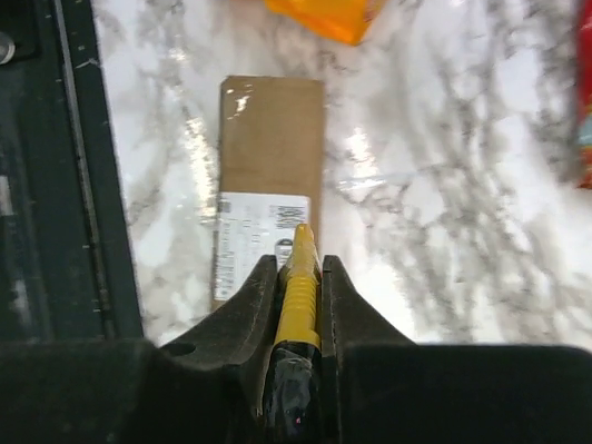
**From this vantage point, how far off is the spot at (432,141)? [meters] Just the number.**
0.369

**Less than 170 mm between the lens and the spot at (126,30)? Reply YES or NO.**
NO

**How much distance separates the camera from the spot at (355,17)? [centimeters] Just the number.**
32.2

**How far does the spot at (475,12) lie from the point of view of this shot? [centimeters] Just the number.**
36.6

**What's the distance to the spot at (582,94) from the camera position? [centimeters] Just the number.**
34.3

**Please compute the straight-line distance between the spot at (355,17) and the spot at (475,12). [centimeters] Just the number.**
12.4

